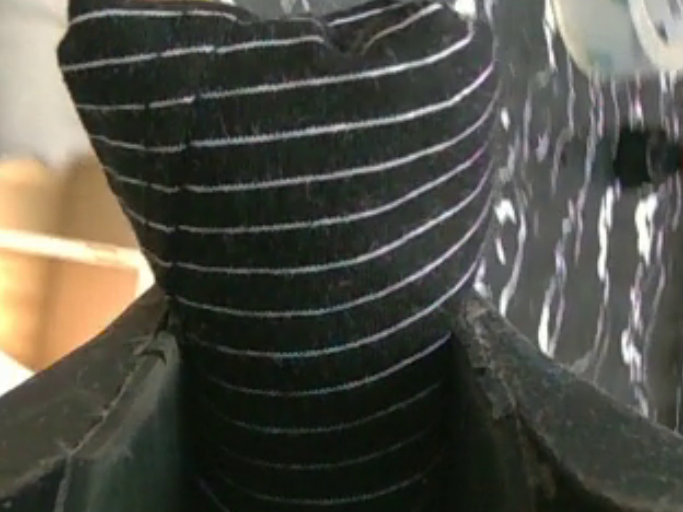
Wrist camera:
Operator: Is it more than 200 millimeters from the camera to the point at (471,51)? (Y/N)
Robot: N
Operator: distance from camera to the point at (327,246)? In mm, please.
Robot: 110 millimeters
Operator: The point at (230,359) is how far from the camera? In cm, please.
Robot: 11.7 centimeters
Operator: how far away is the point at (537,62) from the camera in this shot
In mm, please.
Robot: 502 millimeters
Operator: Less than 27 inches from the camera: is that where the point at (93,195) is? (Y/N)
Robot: Y
